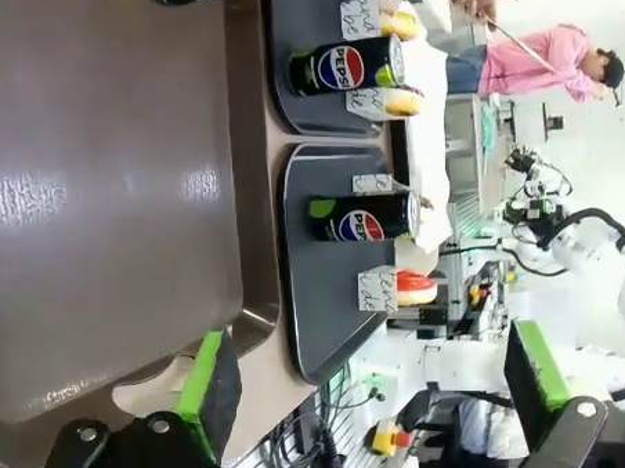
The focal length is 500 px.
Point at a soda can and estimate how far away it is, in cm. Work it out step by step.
Location: (376, 217)
Edges: (310, 220), (419, 214)
Size in pixels = √((419 − 310)² + (220 − 214)²) = 109 px
Actual size ≈ 11.9 cm
Depth = focal length × actual size ÷ size in pixels = 500 × 11.9 ÷ 109 = 54.6 cm
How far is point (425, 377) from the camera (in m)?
1.151
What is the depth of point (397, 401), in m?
1.162
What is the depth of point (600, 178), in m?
4.503
